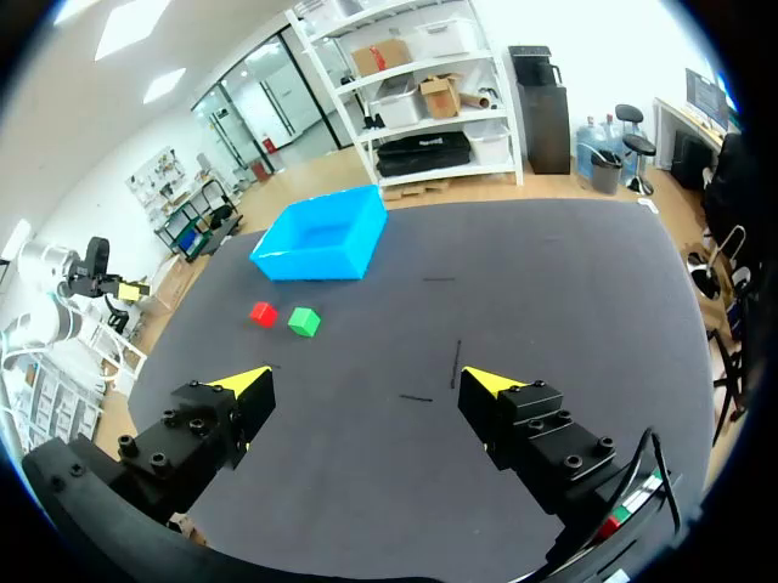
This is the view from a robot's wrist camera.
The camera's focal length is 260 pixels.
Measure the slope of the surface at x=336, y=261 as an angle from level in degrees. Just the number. 88
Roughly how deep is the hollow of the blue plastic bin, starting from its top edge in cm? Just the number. 7.1
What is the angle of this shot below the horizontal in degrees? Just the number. 47
